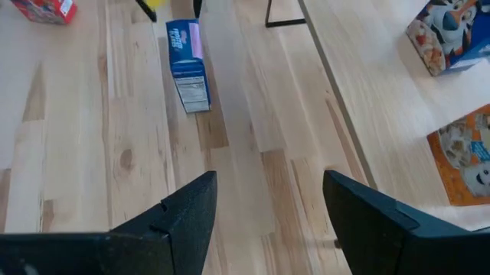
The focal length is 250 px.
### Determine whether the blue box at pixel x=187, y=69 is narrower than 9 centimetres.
Yes

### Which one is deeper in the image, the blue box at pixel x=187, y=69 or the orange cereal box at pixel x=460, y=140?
The blue box

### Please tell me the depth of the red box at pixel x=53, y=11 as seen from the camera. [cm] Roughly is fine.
42 centimetres

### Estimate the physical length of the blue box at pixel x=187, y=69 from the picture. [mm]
132 millimetres

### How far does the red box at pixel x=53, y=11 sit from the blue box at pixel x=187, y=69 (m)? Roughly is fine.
0.32 metres

